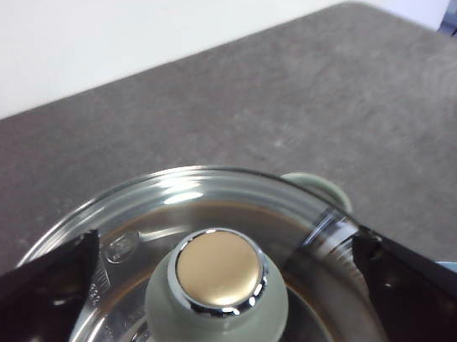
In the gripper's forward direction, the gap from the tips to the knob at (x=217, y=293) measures 28 millimetres.
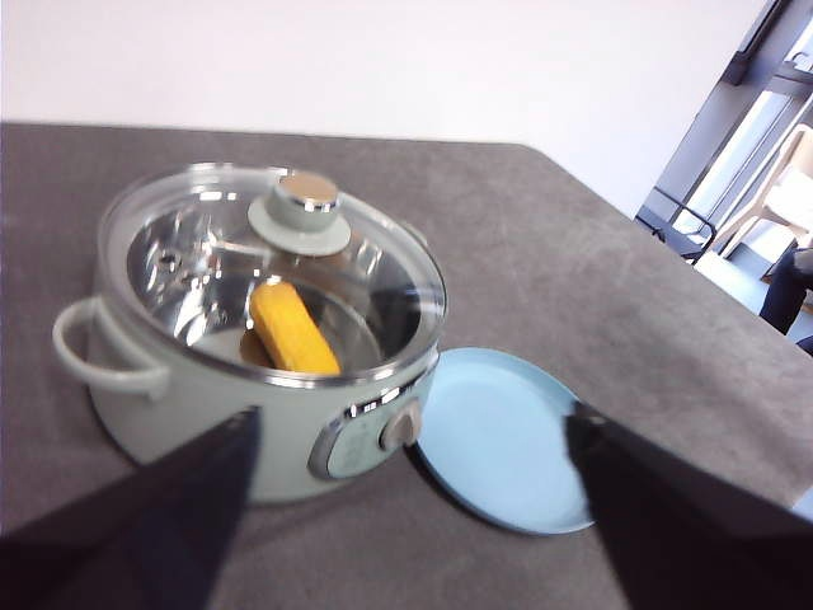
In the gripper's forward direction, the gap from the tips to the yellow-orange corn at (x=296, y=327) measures 300 millimetres.
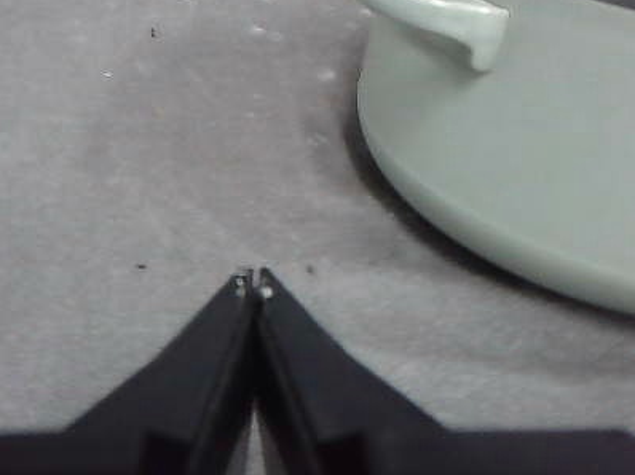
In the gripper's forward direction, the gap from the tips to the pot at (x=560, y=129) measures 130 millimetres.
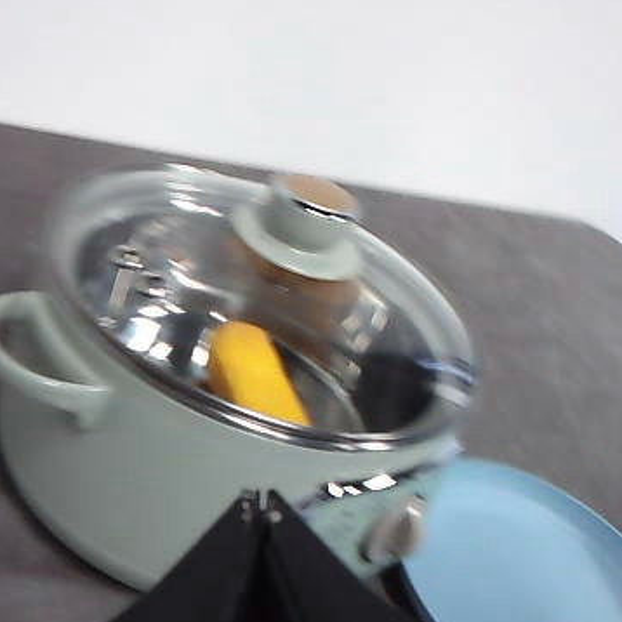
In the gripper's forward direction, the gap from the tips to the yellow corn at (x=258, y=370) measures 310 millimetres.
